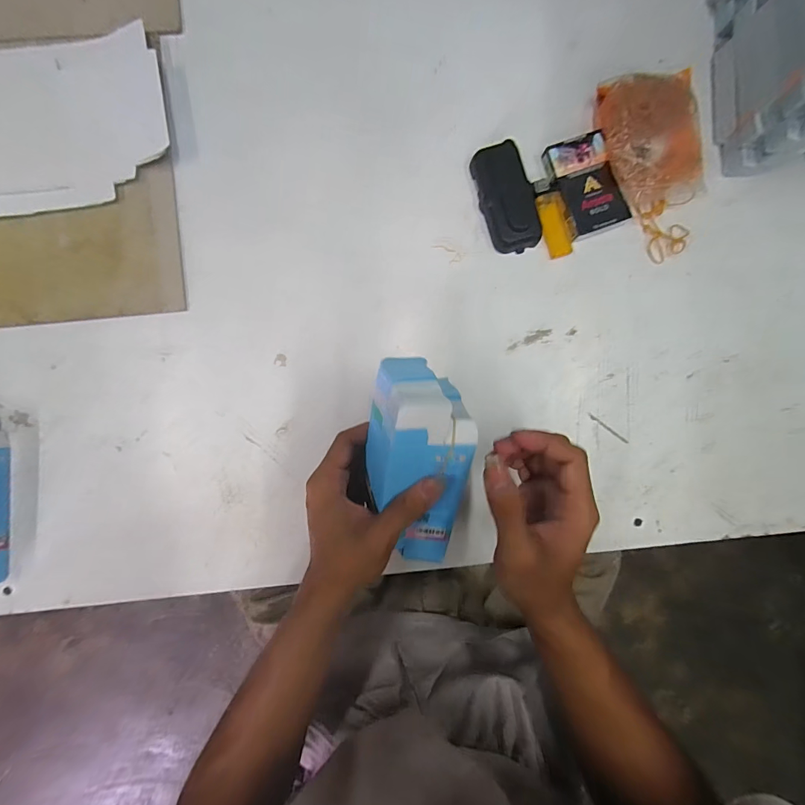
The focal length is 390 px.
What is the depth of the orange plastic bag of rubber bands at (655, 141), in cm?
40.2
